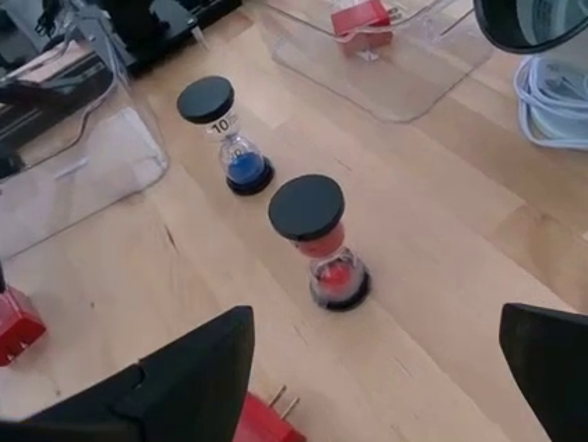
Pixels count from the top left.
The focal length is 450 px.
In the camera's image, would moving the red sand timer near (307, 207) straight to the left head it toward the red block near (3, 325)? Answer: Yes.
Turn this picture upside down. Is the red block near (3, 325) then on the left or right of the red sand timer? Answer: Right.
